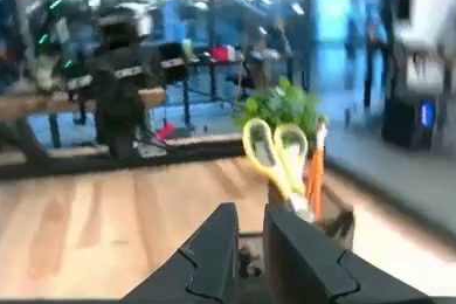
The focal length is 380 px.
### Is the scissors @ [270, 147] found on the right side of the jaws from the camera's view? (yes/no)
Yes.

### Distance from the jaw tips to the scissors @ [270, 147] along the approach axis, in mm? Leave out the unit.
280

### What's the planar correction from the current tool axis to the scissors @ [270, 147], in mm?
right by 41, then down by 72

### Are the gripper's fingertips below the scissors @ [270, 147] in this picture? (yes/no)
Yes.

